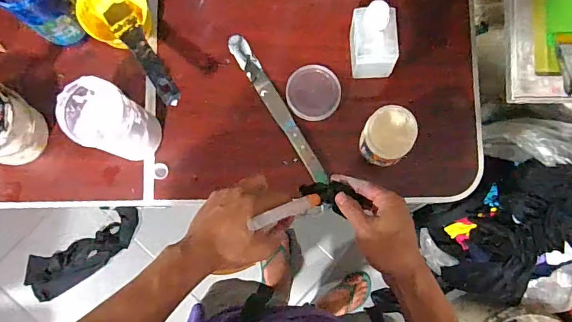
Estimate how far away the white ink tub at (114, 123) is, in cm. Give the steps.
Endpoints: (63, 88), (153, 156)
True size ~ 18.1 cm
Apparent size = sqrt((153 - 63)**2 + (156 - 88)**2) = 113 px
Focal length ~ 420 px
Distance = focal length * true size / apparent size = 420 * 18.1 / 113 = 67.3 cm
